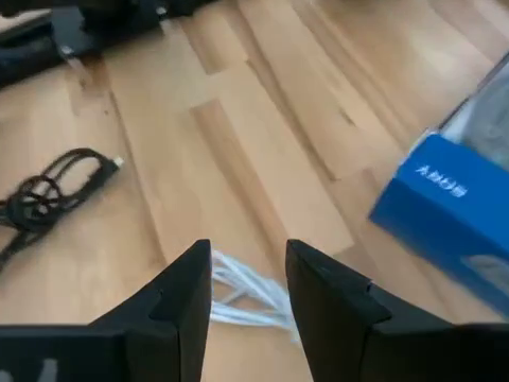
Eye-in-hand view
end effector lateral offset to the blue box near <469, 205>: Right 12.2 cm.
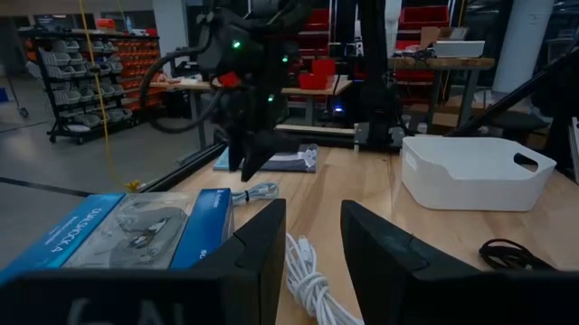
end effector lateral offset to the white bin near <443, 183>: Right 22.1 cm.
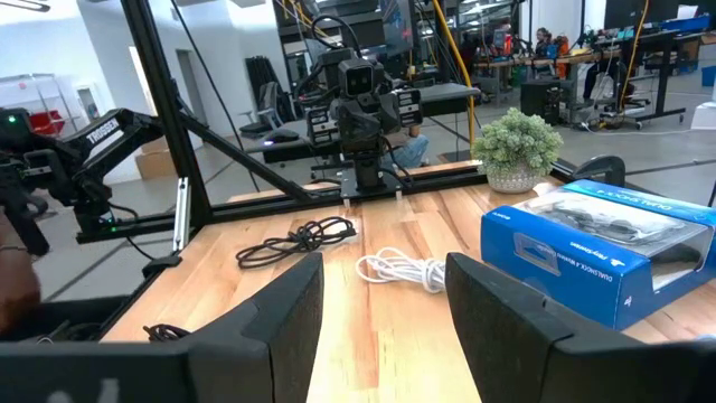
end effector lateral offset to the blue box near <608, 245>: Right 23.0 cm.
